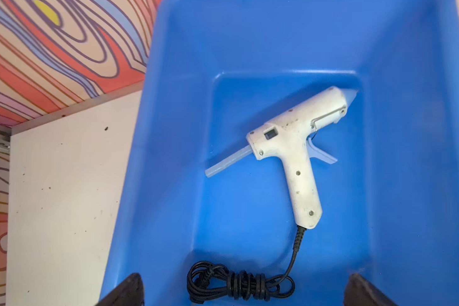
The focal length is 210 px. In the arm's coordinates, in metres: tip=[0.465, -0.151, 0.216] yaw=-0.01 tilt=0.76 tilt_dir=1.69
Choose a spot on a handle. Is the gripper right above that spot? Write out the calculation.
Handle: at (295, 158)
Where the gripper would land: (261, 248)
Gap right in the image ≈ 0.050 m
Gap up in the image ≈ 0.109 m
Image right, in the arm's axes = (cos(yaw), sin(yaw)) = (cos(-0.01), sin(-0.01)) = (1.000, -0.010)
Image up, in the arm's axes = (-sin(yaw), cos(yaw)) = (0.010, 1.000)
Move = gap right · image right + gap up · image up = 0.050 · (1.000, -0.010) + 0.109 · (0.010, 1.000) = (0.051, 0.108) m
New position = tip + move = (0.465, -0.151) + (0.051, 0.108) = (0.516, -0.043) m
Distance to move = √(0.051² + 0.108²) = 0.119 m
Lined up (within 0.02 m)? 0.119 ≥ 0.02, so no
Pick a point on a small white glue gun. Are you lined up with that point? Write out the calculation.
Small white glue gun: at (278, 139)
Where the gripper would land: (261, 248)
Gap right in the image ≈ 0.029 m
Gap up in the image ≈ 0.133 m
Image right, in the arm's axes = (cos(yaw), sin(yaw)) = (cos(-0.01), sin(-0.01)) = (1.000, -0.010)
Image up, in the arm's axes = (-sin(yaw), cos(yaw)) = (0.010, 1.000)
Move = gap right · image right + gap up · image up = 0.029 · (1.000, -0.010) + 0.133 · (0.010, 1.000) = (0.030, 0.133) m
New position = tip + move = (0.465, -0.151) + (0.030, 0.133) = (0.495, -0.018) m
Distance to move = √(0.030² + 0.133²) = 0.136 m
Lined up (within 0.02 m)? 0.136 ≥ 0.02, so no
